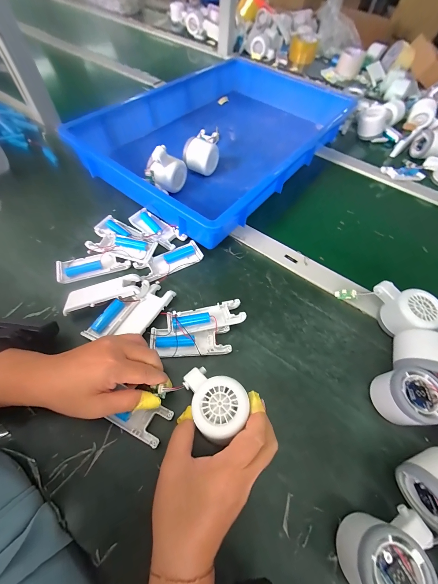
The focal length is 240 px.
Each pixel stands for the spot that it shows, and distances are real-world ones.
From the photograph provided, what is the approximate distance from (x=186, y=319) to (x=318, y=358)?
0.188m

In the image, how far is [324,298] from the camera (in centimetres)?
37.4

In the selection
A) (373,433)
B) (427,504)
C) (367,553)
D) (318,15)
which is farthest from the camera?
(318,15)

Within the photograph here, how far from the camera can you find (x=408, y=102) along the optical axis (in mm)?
688

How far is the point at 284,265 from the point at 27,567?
425mm

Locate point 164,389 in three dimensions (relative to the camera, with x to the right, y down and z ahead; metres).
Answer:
(-0.060, 0.108, 0.265)

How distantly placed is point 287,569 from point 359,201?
64.1 centimetres

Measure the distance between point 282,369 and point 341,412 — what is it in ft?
0.276

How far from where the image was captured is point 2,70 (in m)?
0.685

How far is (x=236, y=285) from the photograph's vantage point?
37.8 cm

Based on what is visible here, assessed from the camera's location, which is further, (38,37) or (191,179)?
(38,37)

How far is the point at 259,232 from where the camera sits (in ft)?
1.417

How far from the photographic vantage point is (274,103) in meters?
0.645

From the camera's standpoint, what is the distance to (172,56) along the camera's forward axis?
86.9cm

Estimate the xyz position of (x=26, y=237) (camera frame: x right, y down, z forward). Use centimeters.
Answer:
(-32.0, -9.1, 40.0)

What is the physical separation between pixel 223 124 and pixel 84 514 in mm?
757

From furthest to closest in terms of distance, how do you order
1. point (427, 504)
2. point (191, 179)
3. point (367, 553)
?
point (191, 179) → point (427, 504) → point (367, 553)

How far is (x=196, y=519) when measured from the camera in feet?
0.621

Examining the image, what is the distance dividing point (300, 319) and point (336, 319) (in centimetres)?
5.4

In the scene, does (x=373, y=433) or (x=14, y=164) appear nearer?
(x=373, y=433)

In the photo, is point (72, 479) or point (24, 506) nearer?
point (24, 506)

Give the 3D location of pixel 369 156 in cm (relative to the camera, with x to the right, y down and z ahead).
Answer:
(41.4, -37.1, 65.8)

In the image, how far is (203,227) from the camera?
34.5 centimetres
